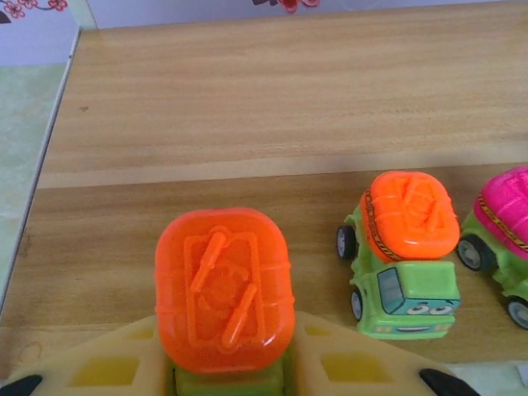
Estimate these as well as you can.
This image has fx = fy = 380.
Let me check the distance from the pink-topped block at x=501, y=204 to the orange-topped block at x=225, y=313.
10.5 centimeters

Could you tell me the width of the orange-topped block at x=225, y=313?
2.6 centimeters

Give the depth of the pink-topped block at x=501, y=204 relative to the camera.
12.0 centimeters

